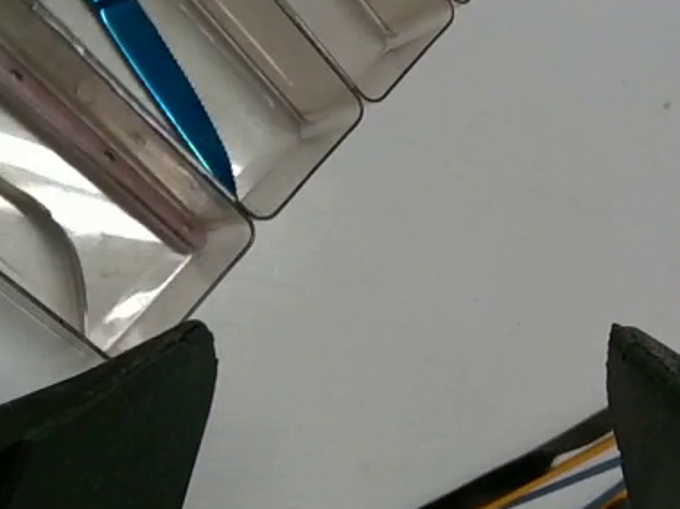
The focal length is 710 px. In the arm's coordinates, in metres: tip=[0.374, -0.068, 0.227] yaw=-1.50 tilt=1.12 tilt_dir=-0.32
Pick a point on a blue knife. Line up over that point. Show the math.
Blue knife: pixel (117, 15)
Spot straight below the gripper: (130, 331)
Error right in the image ≈ -0.015 m
Error up in the image ≈ 0.142 m
Image right, in the arm's axes = (cos(yaw), sin(yaw)) = (cos(-1.50), sin(-1.50)) = (0.071, -0.997)
Image up, in the arm's axes = (-sin(yaw), cos(yaw)) = (0.997, 0.071)
Move = error right * image right + error up * image up = -0.015 * (0.071, -0.997) + 0.142 * (0.997, 0.071) = (0.141, 0.025) m
Goal = tip + move = (0.374, -0.068) + (0.141, 0.025) = (0.515, -0.043) m
Length of the move = sqrt(0.141^2 + 0.025^2) = 0.143 m
Lined up before the move (within 0.02 m)? 0.143 >= 0.02, so no
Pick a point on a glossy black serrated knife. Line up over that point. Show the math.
Glossy black serrated knife: pixel (524, 468)
Spot straight below the gripper: (130, 331)
Error right in the image ≈ 0.249 m
Error up in the image ≈ -0.088 m
Image right, in the arm's axes = (cos(yaw), sin(yaw)) = (cos(-1.50), sin(-1.50)) = (0.071, -0.997)
Image up, in the arm's axes = (-sin(yaw), cos(yaw)) = (0.997, 0.071)
Move = error right * image right + error up * image up = 0.249 * (0.071, -0.997) + (-0.088) * (0.997, 0.071) = (-0.070, -0.255) m
Goal = tip + move = (0.374, -0.068) + (-0.070, -0.255) = (0.304, -0.323) m
Length of the move = sqrt((-0.070)^2 + (-0.255)^2) = 0.264 m
Lined up before the move (within 0.02 m)? 0.264 >= 0.02, so no
